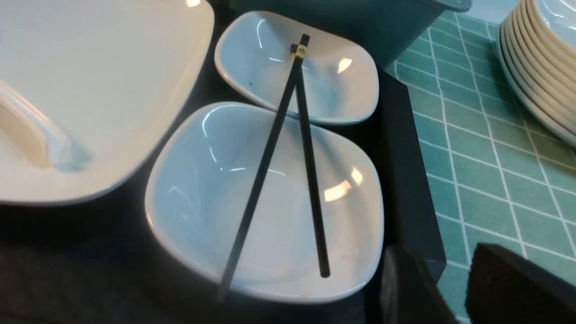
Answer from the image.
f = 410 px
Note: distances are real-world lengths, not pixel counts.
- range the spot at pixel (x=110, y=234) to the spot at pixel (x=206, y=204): 51 mm
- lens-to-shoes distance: not found
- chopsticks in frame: true
